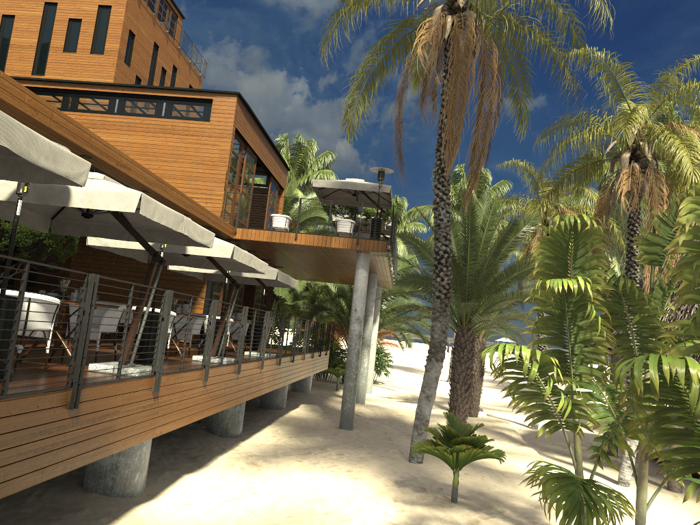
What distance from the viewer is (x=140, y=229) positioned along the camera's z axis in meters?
8.43

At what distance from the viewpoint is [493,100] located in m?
12.8

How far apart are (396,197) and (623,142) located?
44.3 metres

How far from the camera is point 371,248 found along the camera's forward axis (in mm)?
16442

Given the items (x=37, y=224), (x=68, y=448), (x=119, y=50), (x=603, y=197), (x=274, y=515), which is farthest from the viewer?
(x=119, y=50)

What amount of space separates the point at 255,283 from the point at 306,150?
2767 centimetres

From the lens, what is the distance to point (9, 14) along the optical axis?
27.3 m

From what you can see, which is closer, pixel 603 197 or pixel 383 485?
pixel 383 485

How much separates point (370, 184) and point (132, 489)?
11.7 m

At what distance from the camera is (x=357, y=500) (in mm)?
9212

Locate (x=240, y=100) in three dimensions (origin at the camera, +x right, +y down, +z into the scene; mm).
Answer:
(-3157, -4366, 17551)

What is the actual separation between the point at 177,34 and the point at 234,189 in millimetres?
21594

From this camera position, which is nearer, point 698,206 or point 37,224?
point 698,206

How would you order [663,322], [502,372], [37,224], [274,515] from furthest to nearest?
[37,224], [274,515], [663,322], [502,372]

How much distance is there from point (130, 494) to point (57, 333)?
266cm

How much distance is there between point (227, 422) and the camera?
1318 cm

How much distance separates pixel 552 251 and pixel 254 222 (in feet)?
62.2

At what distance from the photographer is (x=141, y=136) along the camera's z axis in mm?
17218

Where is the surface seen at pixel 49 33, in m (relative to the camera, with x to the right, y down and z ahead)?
(-13.42, -9.73, 27.08)

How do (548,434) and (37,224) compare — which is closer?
(548,434)

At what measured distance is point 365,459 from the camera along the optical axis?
40.4ft

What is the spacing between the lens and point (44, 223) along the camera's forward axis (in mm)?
8416

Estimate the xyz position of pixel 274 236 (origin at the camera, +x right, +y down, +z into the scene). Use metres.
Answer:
(-2.08, -0.41, 16.71)
